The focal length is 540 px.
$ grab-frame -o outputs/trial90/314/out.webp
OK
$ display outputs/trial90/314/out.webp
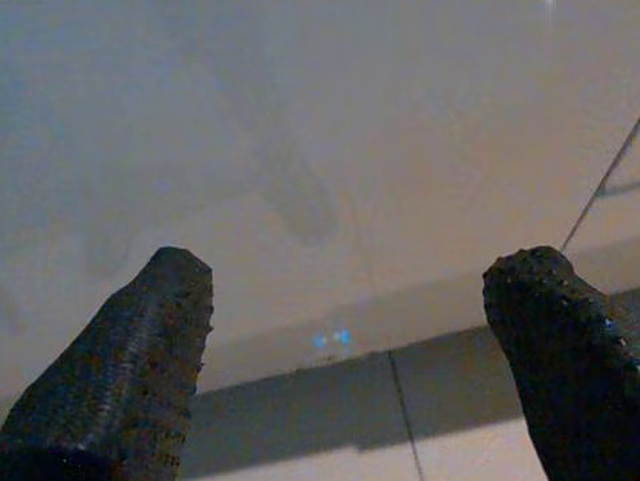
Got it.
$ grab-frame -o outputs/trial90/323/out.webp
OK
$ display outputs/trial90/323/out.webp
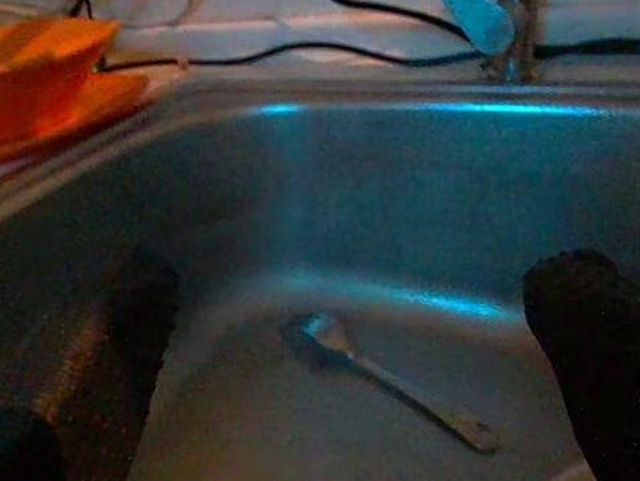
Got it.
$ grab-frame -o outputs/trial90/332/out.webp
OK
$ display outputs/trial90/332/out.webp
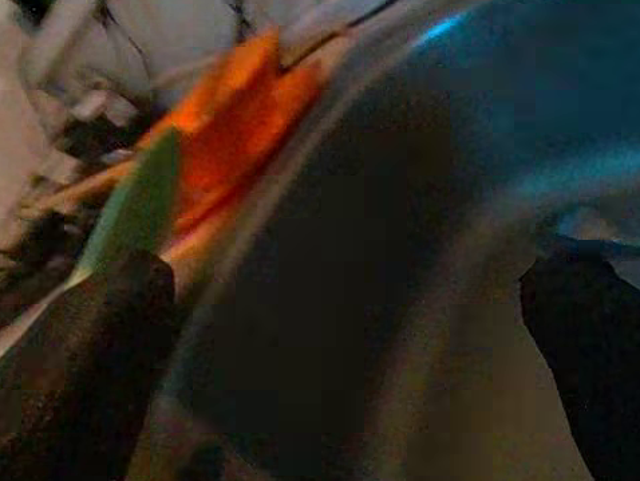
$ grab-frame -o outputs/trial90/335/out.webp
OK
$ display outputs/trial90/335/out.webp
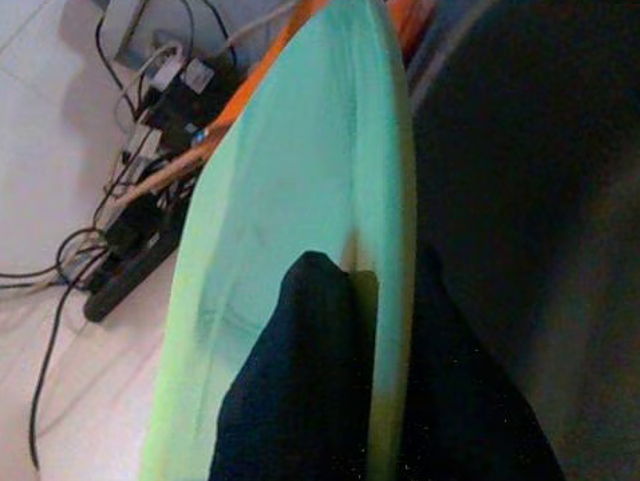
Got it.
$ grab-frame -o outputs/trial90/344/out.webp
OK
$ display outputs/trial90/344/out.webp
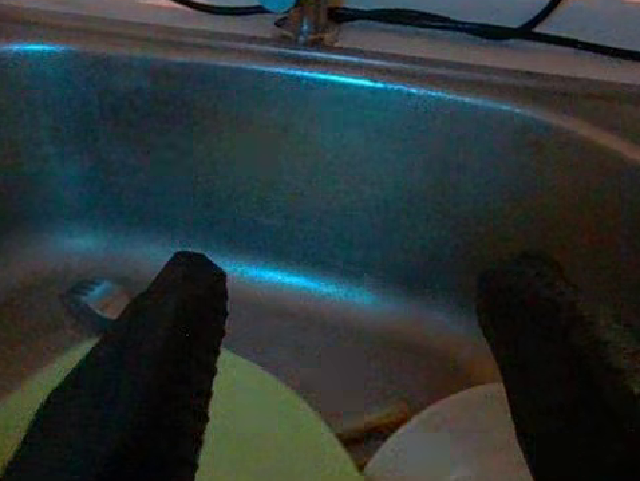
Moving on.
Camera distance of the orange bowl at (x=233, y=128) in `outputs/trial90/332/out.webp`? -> 42.6 centimeters
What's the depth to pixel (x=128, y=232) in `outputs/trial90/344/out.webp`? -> 41.5 centimeters
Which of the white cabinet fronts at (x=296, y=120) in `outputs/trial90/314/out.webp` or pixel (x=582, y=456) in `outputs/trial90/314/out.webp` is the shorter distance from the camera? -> pixel (x=582, y=456) in `outputs/trial90/314/out.webp`
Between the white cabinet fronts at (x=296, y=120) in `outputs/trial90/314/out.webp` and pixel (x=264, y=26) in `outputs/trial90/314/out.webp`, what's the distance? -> 5.0 centimeters
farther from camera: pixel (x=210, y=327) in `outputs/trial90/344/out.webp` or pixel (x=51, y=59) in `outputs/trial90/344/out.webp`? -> pixel (x=51, y=59) in `outputs/trial90/344/out.webp`
